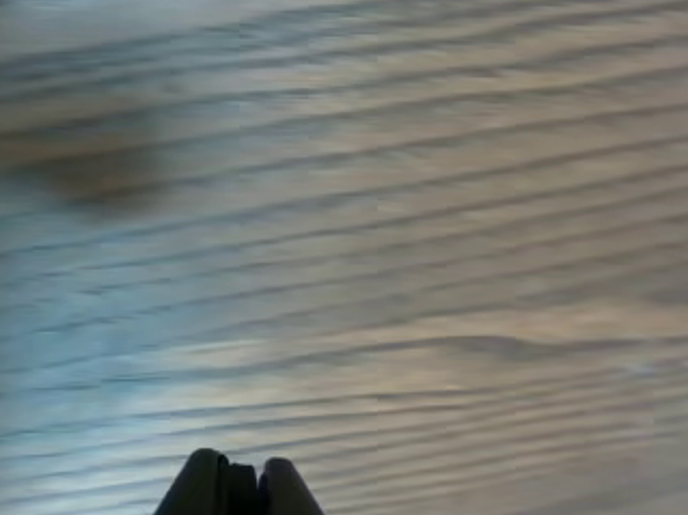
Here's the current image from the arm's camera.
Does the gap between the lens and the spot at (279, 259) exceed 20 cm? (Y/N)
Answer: N
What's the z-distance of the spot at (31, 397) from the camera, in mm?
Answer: Its depth is about 118 mm.
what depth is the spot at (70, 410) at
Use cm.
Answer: Looks like 12.3 cm.
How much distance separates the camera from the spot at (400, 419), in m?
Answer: That's 0.166 m.
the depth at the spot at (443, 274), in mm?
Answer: 147 mm, roughly.
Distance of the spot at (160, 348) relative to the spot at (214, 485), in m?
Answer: Looks like 0.049 m.
